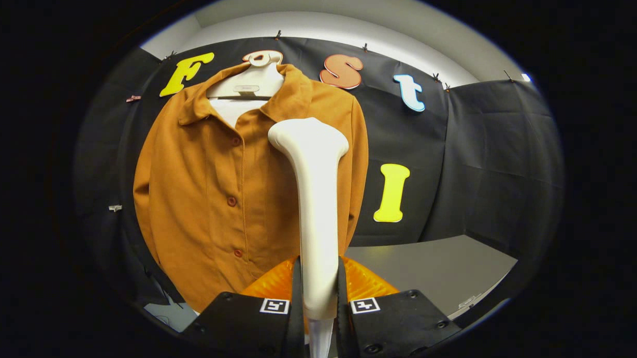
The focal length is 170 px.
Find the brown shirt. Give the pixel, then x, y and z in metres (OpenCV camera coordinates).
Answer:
(228, 188), at (-0.126, 0.014, 0.215)

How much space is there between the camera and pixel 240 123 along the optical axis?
21.8cm

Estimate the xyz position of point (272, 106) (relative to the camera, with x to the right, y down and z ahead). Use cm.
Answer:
(-6.5, -11.8, 21.5)

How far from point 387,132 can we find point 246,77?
2.121 feet

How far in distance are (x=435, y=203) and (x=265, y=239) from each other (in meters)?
0.95

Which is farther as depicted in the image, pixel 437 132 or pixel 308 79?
pixel 437 132

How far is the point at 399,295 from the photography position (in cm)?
6.0

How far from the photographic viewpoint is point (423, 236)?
82.7 cm

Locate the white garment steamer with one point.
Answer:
(315, 209)

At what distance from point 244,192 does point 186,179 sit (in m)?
0.10

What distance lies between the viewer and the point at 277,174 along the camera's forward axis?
229 millimetres

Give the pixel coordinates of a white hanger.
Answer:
[246,85]

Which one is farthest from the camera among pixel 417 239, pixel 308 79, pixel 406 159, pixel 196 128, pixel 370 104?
pixel 417 239

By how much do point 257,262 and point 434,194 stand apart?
94.4 centimetres

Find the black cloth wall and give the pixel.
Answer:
(482, 158)

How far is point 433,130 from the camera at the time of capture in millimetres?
746

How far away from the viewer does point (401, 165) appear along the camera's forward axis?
73.5cm

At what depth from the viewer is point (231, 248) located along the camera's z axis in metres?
0.21

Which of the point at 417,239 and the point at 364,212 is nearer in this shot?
the point at 364,212

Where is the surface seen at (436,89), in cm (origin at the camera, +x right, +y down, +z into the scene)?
(74.7, -67.3, 73.4)

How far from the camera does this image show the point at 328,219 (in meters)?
0.12
